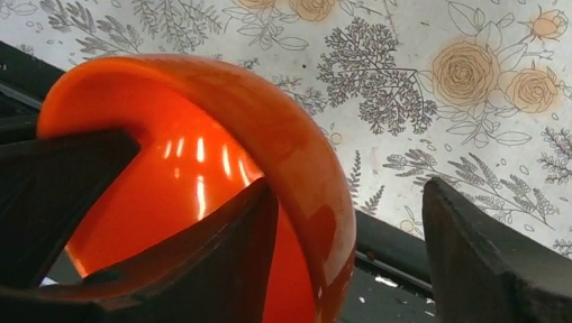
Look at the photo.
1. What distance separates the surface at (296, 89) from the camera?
32 cm
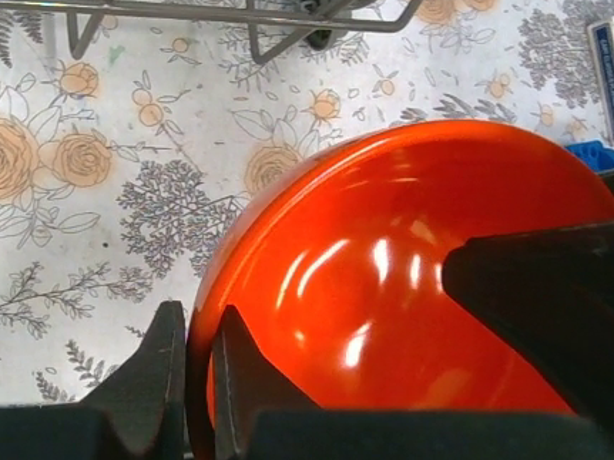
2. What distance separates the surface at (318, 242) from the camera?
17 cm
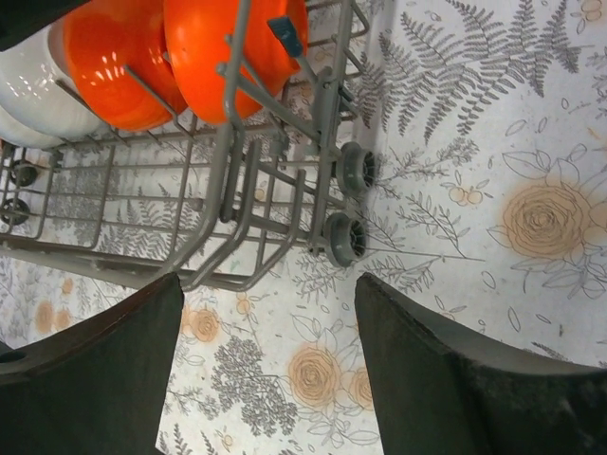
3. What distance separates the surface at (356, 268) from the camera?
28 cm
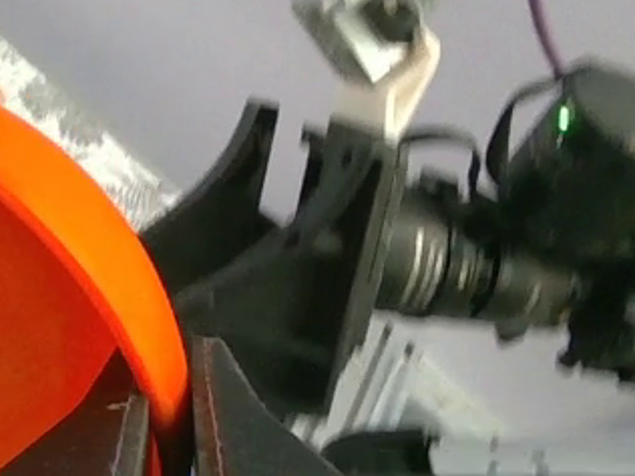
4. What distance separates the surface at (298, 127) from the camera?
80 cm
